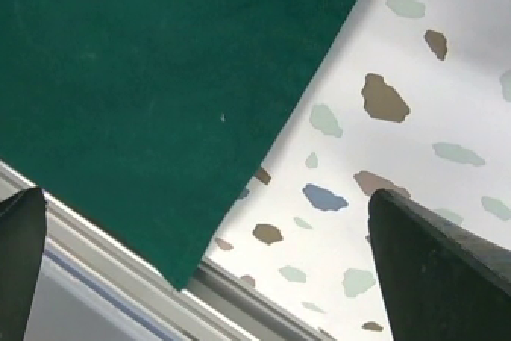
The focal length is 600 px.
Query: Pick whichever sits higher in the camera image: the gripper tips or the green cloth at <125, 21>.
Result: In the camera image, the green cloth at <125, 21> appears higher than the gripper tips.
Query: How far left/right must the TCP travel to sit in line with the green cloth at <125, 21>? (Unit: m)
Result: I'd say 0.034 m left.
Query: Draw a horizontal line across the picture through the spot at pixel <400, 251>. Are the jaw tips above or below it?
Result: In the picture, the jaw tips are above the spot at pixel <400, 251>.
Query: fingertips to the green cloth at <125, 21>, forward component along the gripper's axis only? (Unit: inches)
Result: 4.1 in.
